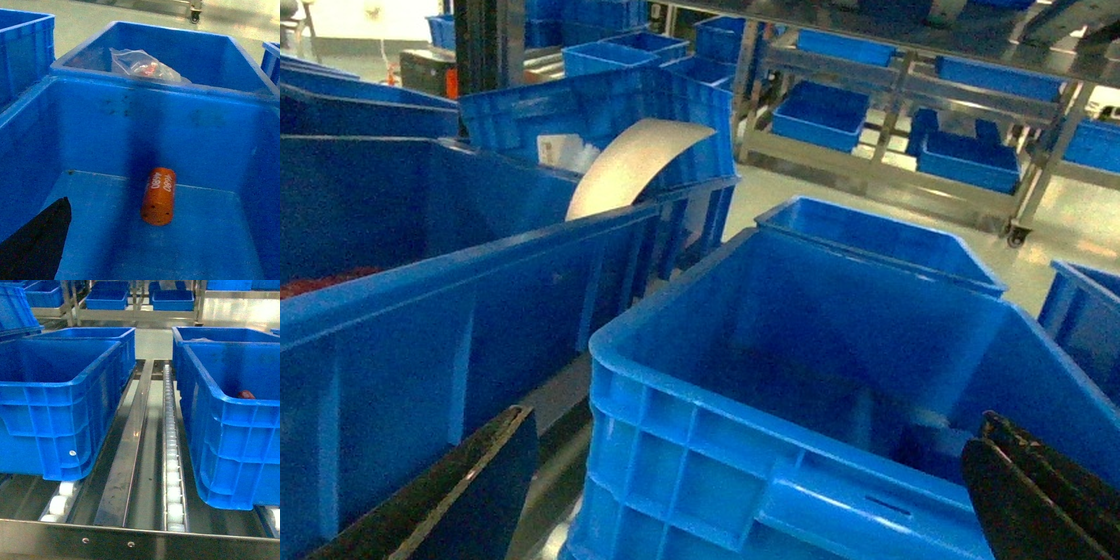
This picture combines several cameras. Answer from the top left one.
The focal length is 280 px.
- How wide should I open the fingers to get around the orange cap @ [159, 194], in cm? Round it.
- 4 cm.
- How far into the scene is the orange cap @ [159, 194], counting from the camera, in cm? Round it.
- 40 cm.
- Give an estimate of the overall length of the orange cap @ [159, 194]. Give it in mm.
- 89 mm.
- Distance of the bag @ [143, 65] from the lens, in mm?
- 634 mm.
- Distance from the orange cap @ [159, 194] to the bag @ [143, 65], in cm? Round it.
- 35 cm.
